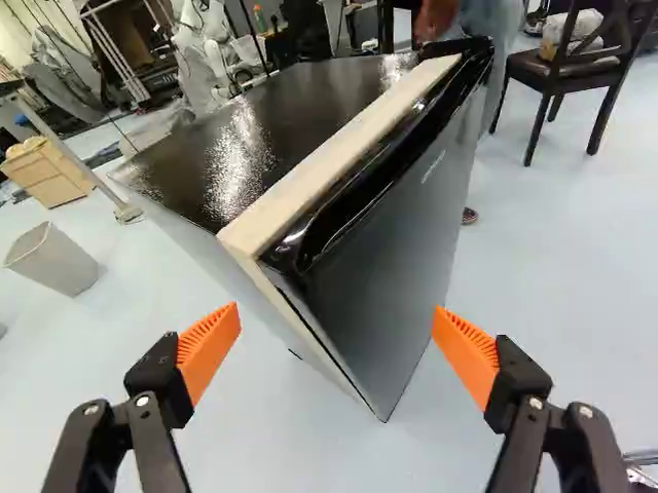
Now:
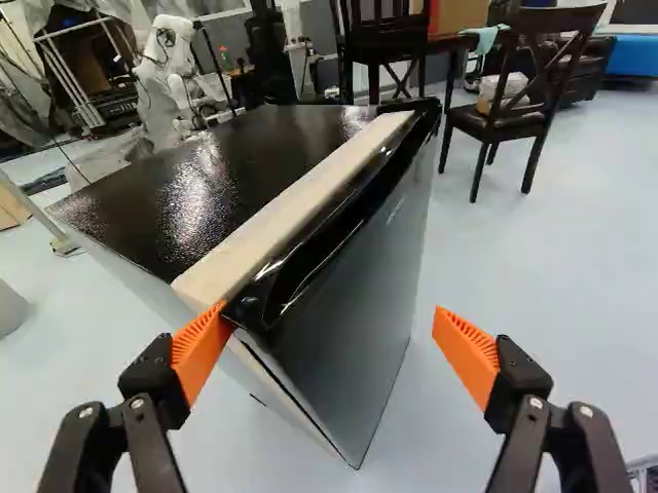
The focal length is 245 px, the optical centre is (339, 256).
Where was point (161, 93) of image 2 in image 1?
[199, 62]
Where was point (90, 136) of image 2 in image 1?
[139, 110]
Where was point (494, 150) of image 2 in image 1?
[557, 104]
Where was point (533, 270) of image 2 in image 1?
[590, 243]
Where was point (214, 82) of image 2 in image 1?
[249, 45]
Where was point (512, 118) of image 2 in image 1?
[581, 65]
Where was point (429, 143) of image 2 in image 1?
[477, 92]
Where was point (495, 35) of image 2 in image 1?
out of view
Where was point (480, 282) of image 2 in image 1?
[526, 255]
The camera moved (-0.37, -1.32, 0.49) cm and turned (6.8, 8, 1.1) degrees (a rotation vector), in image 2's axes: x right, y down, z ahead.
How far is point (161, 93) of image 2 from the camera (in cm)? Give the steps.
Match in image 1: (199, 62)
Lens distortion: small
Corrected for the turn = (199, 62) rotated by (-6.8, -8, -1.1) degrees = (161, 93)
Parallax in x = 161 - 161 = 0 px, too small to triangulate
Depth ≈ 220.7 cm
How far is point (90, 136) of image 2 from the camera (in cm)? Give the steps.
Match in image 1: (139, 110)
Lens distortion: too large to triangulate
Depth ≈ 428.6 cm
